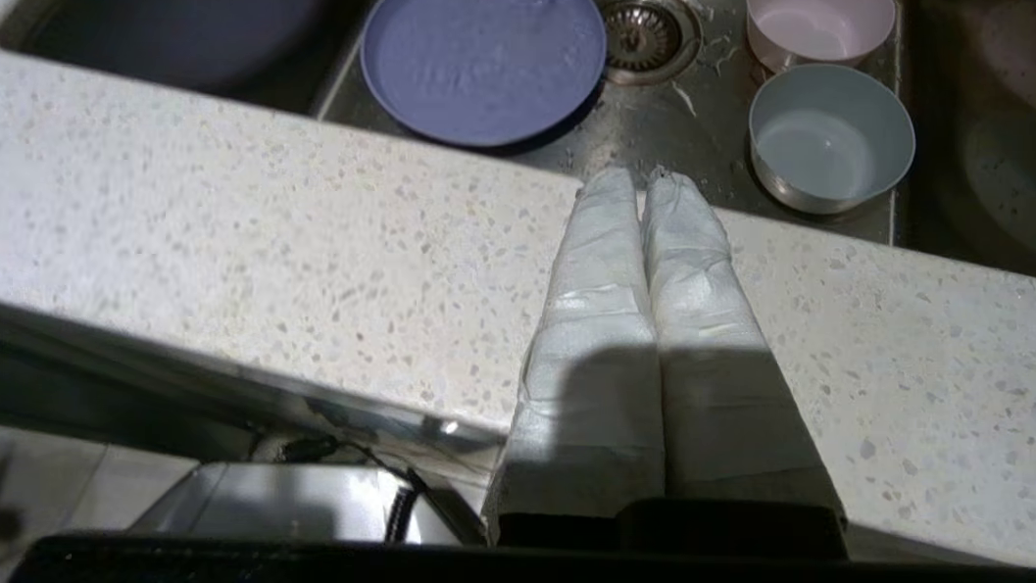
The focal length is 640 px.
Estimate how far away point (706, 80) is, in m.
0.552
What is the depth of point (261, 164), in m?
0.254
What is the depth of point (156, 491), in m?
1.021
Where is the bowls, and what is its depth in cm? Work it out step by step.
Pixel: (831, 136)
Opposite edges: (749, 140), (915, 140)
Size in pixels = 915 - 749 = 166 px
True size ~ 12.2 cm
Depth = focal length * true size / size in pixels = 640 * 12.2 / 166 = 47.0 cm
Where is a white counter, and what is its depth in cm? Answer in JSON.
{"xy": [241, 231], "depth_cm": 24.1}
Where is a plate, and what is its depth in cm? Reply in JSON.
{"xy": [483, 47], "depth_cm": 54.4}
